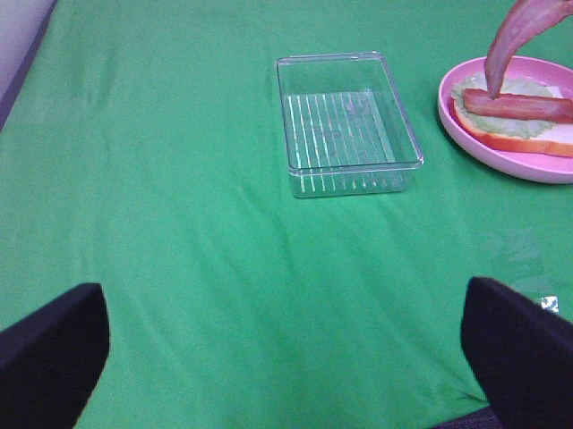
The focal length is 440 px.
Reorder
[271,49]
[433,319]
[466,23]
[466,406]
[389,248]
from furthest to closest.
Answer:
[466,23] > [271,49] > [389,248] > [433,319] > [466,406]

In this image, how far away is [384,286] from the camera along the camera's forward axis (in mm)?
397

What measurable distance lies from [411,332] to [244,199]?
0.669 ft

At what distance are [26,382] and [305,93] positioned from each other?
51.8cm

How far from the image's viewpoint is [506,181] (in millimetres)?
477

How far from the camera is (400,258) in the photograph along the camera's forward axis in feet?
1.363

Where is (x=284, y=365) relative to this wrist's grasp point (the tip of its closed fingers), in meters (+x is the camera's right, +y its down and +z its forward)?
(0.000, 0.104, 0.231)

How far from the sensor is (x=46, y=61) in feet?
2.001

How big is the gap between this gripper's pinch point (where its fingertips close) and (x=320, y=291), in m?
0.279

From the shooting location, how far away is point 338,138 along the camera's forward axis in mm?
518

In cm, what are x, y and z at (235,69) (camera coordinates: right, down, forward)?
(-6.8, -17.2, 60.4)

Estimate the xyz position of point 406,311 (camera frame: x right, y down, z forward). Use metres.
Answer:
(0.105, 0.100, 0.382)

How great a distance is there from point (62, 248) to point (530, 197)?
18.49 inches

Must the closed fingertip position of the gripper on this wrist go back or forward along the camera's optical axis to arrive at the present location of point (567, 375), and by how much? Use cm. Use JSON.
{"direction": "back", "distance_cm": 3.9}

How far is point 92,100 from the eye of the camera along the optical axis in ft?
1.833

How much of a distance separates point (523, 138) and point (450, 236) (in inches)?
5.89

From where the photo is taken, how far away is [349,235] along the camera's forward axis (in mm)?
431

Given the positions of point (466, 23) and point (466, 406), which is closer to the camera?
point (466, 406)

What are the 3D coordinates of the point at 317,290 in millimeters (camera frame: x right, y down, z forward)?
(29, 86, 393)

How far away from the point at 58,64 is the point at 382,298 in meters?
0.521

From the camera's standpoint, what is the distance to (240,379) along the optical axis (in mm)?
345

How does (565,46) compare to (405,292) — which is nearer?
(405,292)

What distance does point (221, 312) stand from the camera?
380 millimetres

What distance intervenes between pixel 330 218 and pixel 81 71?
1.314 ft

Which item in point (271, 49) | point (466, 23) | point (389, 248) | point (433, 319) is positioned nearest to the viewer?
point (433, 319)

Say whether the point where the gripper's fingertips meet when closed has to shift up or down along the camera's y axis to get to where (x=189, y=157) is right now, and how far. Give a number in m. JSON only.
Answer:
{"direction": "up", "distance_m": 0.074}

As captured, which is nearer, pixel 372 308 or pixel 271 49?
pixel 372 308
